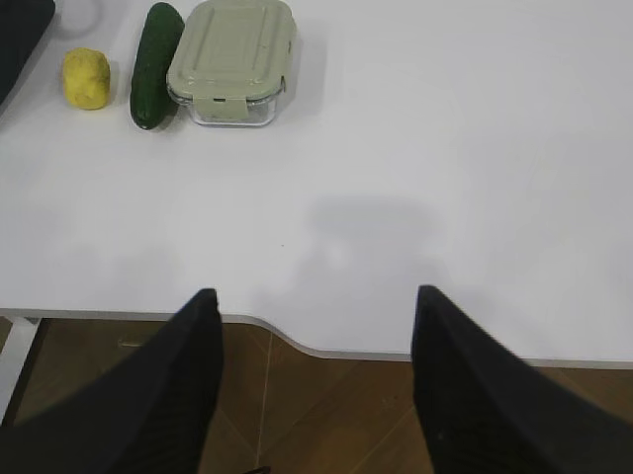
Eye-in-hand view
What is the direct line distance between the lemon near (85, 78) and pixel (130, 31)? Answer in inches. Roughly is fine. My estimate is 5 inches.
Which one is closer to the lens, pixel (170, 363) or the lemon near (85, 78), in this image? That's pixel (170, 363).
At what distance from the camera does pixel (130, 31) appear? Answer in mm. 543 millimeters from the camera.
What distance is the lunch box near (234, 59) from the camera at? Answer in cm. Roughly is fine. I'd estimate 43 centimeters.
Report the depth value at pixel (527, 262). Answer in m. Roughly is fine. I'd say 0.37 meters.
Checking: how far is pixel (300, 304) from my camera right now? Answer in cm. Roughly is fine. Depth: 36 centimeters.
